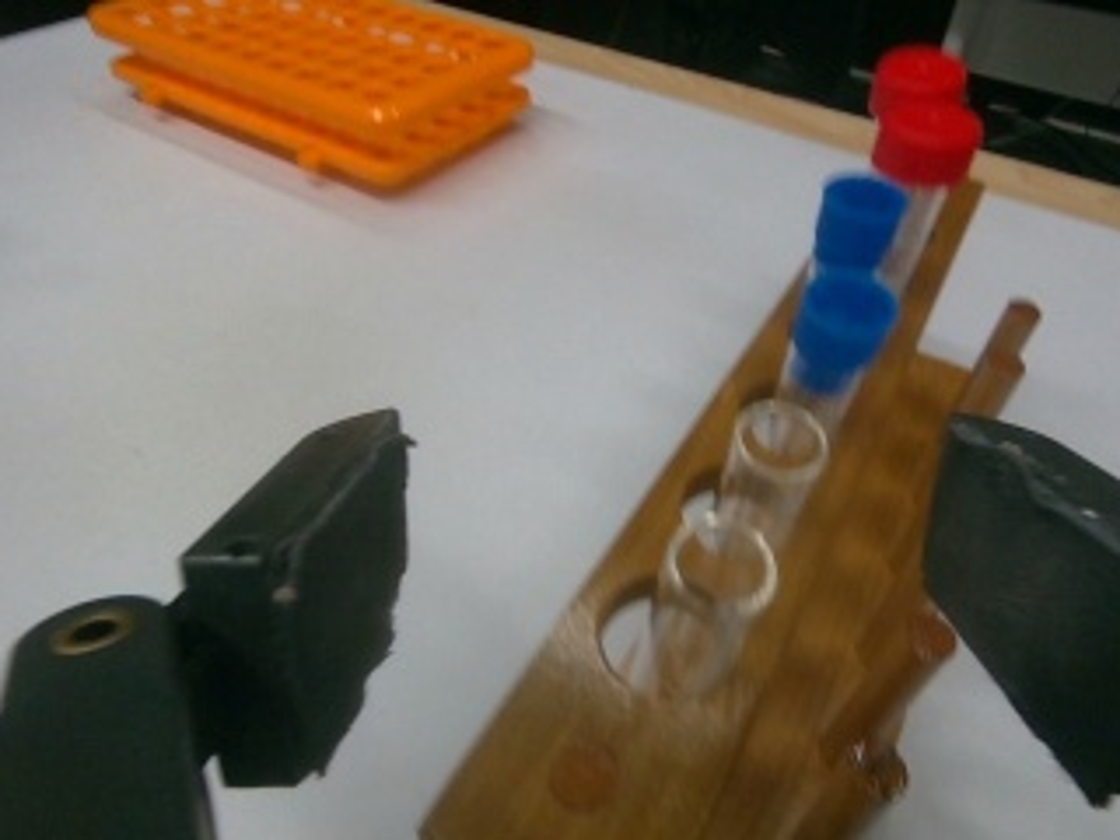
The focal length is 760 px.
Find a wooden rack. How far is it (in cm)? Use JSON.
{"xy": [537, 796], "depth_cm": 10.8}
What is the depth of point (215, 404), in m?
0.281
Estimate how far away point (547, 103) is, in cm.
47.6
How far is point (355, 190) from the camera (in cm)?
39.4
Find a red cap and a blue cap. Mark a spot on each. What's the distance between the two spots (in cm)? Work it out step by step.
Red cap: pixel (929, 141), depth ≈ 15.7 cm
Blue cap: pixel (862, 208), depth ≈ 15.3 cm
Gap in the image plane ≈ 2.1 cm
Depth gap = 15.7 - 15.3 = 0.4 cm
Total distance = sqrt(gap in the image plane^2 + depth gap^2) = sqrt(2.1^2 + 0.4^2) = 2.1 cm
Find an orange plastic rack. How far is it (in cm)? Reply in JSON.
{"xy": [365, 82], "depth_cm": 37.6}
